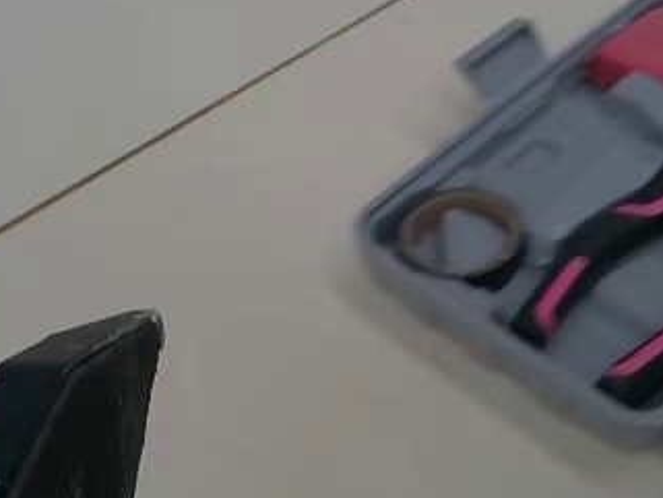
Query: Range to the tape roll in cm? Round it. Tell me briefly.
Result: The depth of the tape roll is 27 centimeters.
